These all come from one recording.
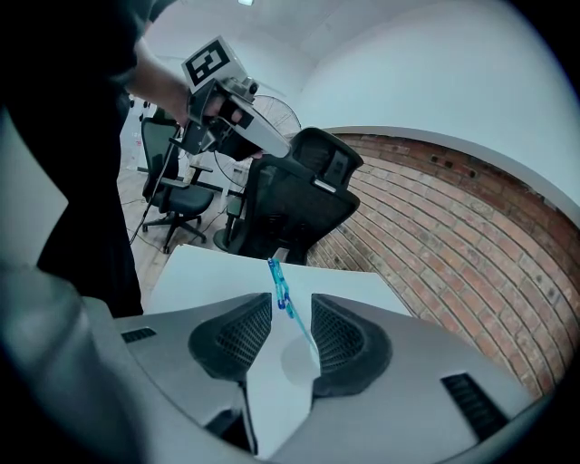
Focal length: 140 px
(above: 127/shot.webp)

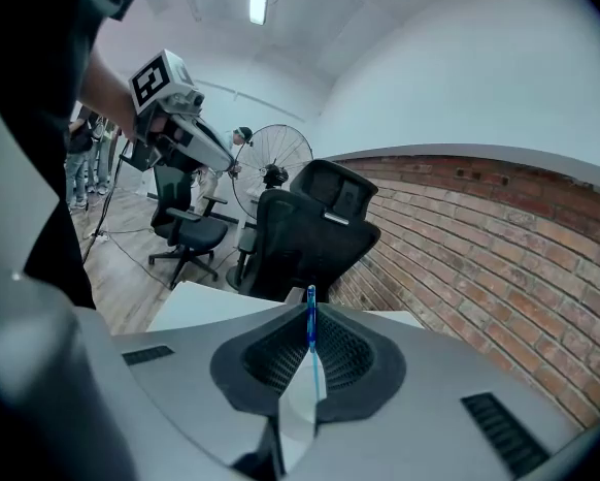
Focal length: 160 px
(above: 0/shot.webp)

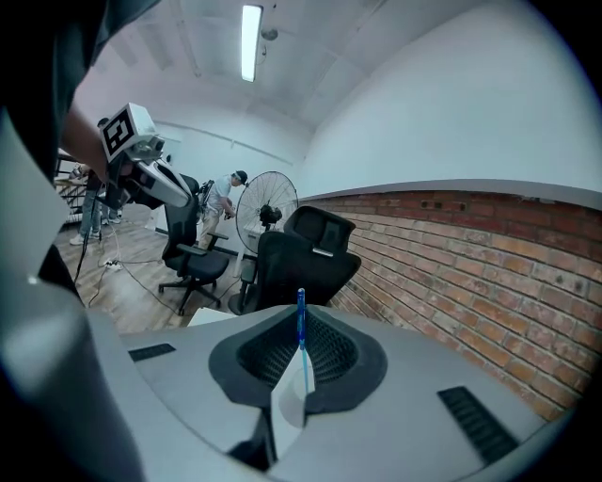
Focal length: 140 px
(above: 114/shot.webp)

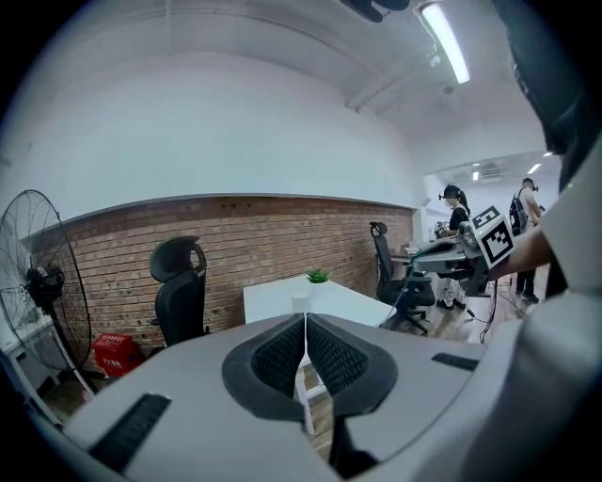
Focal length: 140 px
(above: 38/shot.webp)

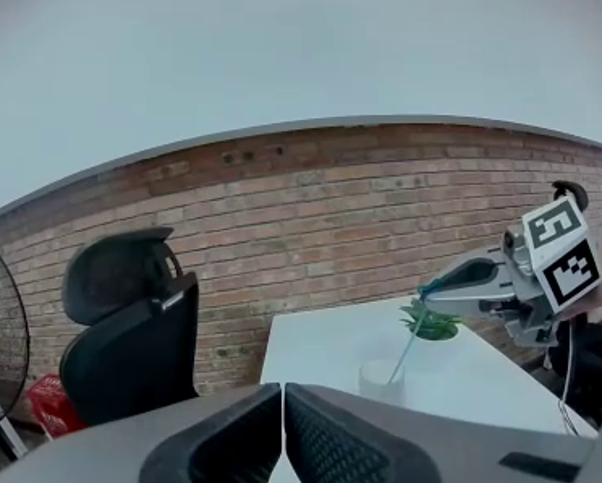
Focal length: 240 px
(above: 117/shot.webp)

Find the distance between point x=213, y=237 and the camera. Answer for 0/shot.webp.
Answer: about 118 cm
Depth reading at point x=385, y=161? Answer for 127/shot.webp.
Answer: about 66 cm
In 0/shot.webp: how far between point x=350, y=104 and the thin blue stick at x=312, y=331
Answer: about 198 cm
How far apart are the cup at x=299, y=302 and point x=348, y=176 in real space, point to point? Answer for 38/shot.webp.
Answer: about 131 cm
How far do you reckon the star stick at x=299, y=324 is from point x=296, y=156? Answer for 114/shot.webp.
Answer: about 313 cm
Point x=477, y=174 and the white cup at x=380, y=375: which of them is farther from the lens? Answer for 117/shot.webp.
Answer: point x=477, y=174
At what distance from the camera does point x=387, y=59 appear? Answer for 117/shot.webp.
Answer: about 76 cm
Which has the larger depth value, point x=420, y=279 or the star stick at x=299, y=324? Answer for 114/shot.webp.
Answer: point x=420, y=279
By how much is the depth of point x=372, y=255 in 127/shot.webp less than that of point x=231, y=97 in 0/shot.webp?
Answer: 123 cm
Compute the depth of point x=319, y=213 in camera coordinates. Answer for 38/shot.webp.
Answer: about 135 cm
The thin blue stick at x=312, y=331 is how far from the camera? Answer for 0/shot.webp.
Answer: about 10 cm
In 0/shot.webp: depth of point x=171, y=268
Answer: about 125 cm
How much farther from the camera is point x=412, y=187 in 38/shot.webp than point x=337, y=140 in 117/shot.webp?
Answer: 131 cm
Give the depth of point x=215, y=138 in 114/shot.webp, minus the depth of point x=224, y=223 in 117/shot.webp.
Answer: 129 cm
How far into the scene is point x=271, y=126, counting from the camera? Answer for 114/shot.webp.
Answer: about 244 cm
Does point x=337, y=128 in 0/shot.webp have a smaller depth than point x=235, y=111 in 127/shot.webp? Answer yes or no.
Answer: no
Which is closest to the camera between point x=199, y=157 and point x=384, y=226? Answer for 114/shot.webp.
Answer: point x=384, y=226
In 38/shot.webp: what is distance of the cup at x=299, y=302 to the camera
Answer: about 59 cm
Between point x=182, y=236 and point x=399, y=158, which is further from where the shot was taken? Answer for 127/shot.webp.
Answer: point x=182, y=236
